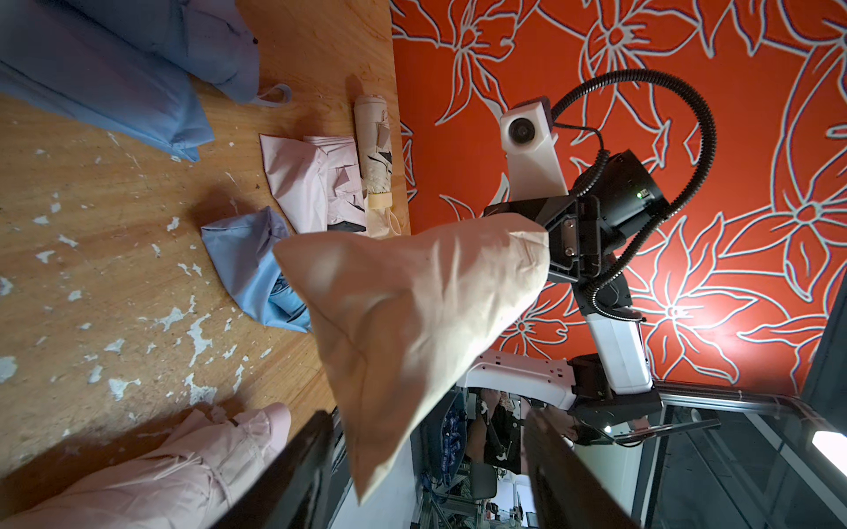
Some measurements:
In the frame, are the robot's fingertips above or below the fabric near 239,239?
below

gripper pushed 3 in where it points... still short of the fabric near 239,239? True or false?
true

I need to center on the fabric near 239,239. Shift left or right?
left

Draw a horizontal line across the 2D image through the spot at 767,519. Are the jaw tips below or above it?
above

